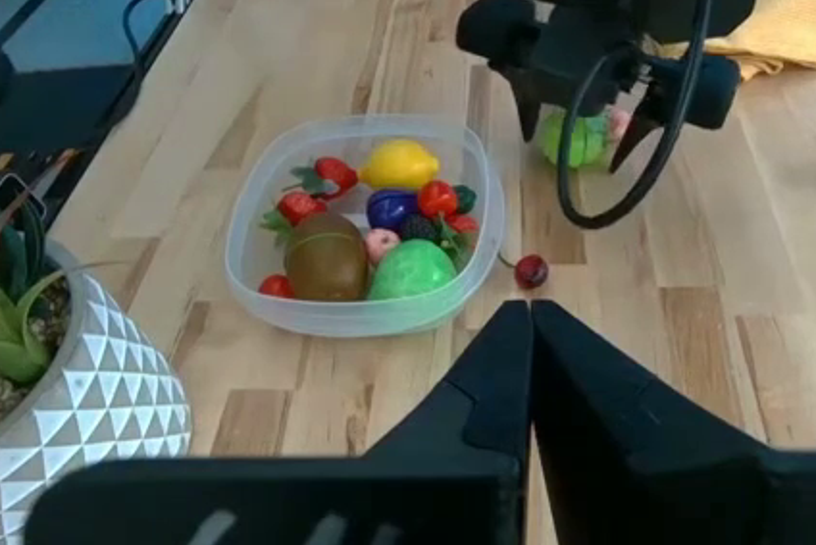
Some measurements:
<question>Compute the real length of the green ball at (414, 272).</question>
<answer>0.047 m</answer>
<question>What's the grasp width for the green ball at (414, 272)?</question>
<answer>0.031 m</answer>
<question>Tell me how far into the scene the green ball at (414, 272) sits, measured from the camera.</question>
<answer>0.368 m</answer>
